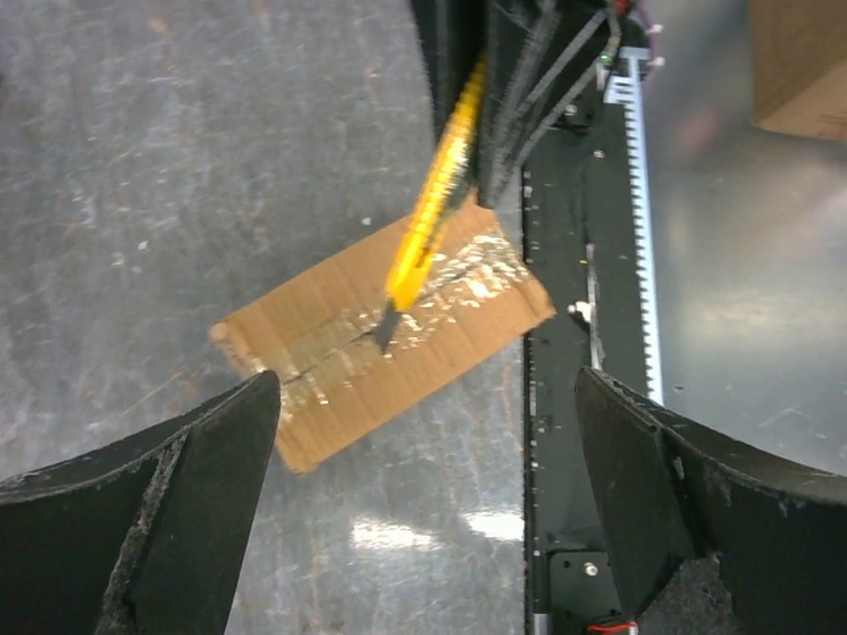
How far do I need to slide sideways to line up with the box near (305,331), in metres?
left by 0.079
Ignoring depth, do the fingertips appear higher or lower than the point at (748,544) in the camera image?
higher
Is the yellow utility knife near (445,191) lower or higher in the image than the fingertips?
higher
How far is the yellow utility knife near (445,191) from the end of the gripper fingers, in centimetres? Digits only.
7.7
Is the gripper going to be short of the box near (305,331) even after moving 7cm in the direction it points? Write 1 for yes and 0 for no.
1
